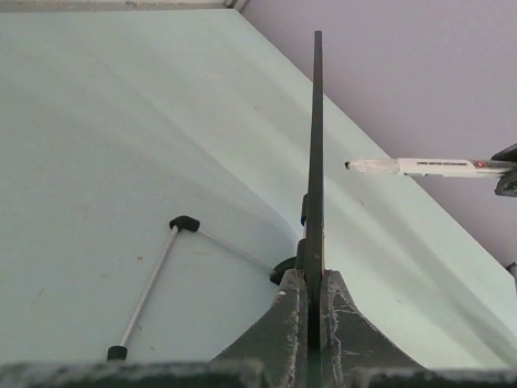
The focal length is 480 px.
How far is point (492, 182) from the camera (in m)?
0.885
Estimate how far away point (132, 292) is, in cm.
33.0
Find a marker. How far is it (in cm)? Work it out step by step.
Location: (402, 165)
Endpoints: (345, 165), (510, 169)
Size in the image = √((510 − 345)² + (169 − 165)²) = 165 px
Actual size ≈ 10.3 cm
Distance from the camera = focal length × actual size / size in the image = 480 × 10.3 / 165 = 30.0 cm
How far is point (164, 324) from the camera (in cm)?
32.9
